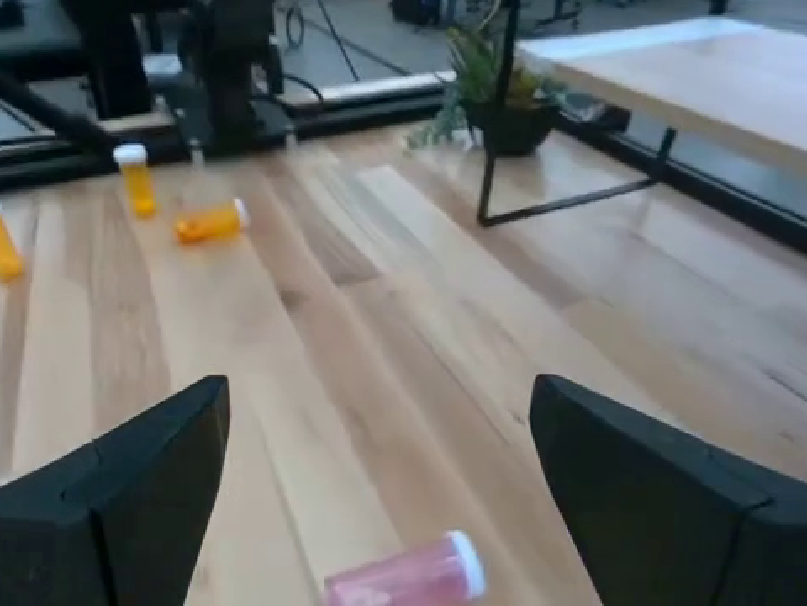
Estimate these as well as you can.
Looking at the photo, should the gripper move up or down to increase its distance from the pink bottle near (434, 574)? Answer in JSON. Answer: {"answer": "up"}
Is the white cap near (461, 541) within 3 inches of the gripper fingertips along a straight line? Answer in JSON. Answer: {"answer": false}
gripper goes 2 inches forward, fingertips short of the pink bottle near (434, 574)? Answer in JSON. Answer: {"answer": true}
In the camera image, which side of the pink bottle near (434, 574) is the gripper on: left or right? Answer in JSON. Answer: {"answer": "left"}
